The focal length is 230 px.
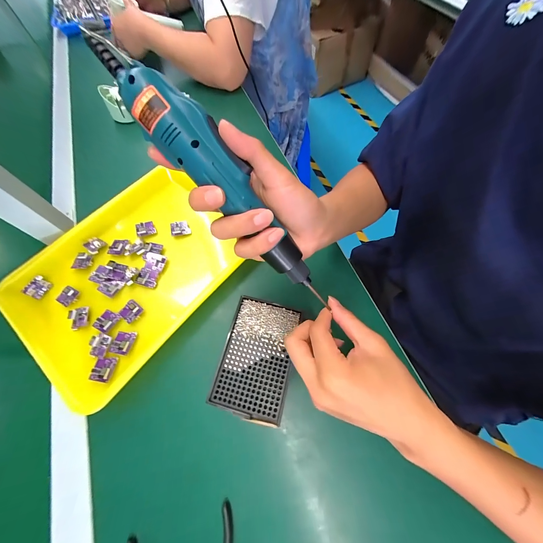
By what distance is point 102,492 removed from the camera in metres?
0.248

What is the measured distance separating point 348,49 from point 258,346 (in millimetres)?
2088

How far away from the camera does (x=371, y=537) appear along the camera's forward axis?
1.707 feet

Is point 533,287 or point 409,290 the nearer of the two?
point 533,287

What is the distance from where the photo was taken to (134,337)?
12.37 inches

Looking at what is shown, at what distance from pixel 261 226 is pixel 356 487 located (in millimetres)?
766

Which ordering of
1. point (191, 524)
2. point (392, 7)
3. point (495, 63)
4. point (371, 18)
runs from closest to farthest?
point (495, 63) < point (191, 524) < point (392, 7) < point (371, 18)

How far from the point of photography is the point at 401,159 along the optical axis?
0.281 m

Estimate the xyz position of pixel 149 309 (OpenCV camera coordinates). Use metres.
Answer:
(-0.174, 0.054, 0.331)

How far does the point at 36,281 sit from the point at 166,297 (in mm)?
198

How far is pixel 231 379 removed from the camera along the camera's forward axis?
0.286 metres

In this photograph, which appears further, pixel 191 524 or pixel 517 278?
pixel 191 524

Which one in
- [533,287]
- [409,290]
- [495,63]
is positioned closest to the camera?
[495,63]

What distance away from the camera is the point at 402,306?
39.4cm

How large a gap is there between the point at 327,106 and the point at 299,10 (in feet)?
3.324

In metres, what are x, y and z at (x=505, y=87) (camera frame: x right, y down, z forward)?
(0.183, -0.144, 0.183)

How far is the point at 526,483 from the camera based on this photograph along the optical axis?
180 millimetres

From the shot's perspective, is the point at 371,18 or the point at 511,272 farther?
the point at 371,18

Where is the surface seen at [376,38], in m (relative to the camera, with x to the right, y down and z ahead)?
(0.732, -1.620, 1.627)

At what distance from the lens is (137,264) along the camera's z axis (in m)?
0.364

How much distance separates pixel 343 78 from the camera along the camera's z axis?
173.2 cm

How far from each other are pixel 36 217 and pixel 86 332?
7.21 inches

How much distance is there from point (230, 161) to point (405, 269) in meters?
0.328
